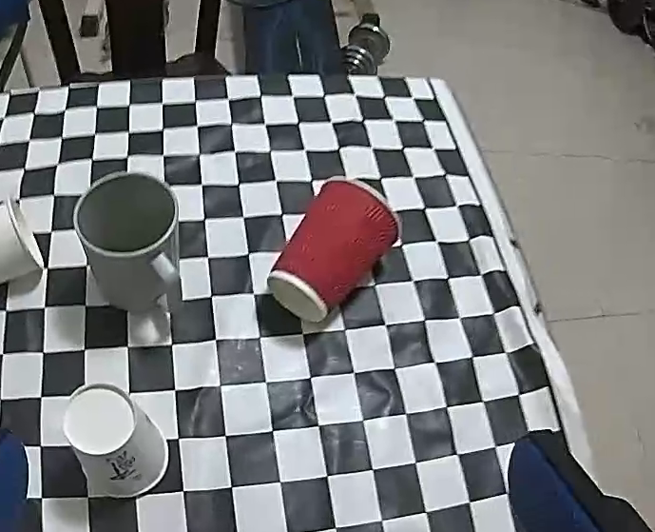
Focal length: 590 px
How far does the camera sit from the spot at (439, 487) in m? Format: JSON
=> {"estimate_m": 0.475}
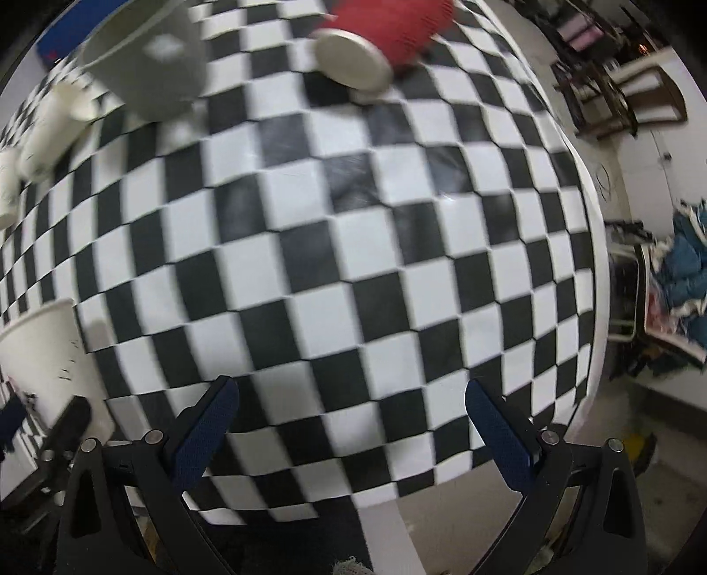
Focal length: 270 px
How far does the camera sit from the spot at (441, 86) in m? Format: JSON
=> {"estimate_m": 0.176}
